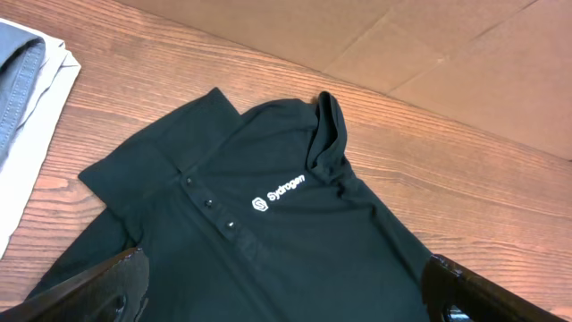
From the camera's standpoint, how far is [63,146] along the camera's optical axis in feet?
1.08

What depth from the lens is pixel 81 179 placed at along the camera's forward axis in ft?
1.05

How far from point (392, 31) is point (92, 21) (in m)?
0.41

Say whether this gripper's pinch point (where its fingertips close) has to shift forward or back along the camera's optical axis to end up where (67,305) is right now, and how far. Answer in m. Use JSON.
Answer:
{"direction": "back", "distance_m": 0.034}

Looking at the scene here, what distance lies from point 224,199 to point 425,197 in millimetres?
383

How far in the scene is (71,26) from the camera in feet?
1.20

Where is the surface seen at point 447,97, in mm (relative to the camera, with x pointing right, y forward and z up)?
(314, 565, 125)

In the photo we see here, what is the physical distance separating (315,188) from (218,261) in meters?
0.18

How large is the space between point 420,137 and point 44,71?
0.60 m

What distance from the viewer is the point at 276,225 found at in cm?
40.8

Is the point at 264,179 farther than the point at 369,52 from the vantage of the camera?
No

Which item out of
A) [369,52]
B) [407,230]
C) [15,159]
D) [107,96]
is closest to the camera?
[15,159]

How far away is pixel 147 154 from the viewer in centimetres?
34.9

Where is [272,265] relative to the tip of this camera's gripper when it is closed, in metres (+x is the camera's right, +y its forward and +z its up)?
(-0.019, 0.295, -0.105)

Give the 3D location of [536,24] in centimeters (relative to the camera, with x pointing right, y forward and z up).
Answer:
(32.6, 37.5, 17.9)

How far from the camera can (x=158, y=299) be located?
0.33m

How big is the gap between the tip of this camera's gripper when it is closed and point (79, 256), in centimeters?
29.9

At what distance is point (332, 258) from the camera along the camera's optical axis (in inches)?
16.97

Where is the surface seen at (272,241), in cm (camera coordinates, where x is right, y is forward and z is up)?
(-2.1, 39.9, -11.0)

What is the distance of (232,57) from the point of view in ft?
1.49

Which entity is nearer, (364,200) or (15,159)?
(15,159)

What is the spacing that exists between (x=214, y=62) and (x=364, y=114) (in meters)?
0.28

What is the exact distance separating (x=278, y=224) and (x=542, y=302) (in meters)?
0.62

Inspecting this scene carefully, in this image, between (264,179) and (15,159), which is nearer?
(15,159)

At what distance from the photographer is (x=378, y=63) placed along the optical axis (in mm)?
483

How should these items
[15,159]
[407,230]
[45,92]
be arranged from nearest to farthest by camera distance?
[15,159] → [45,92] → [407,230]

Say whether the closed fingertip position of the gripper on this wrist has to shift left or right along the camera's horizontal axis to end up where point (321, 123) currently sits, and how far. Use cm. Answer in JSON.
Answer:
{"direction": "right", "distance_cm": 5.5}
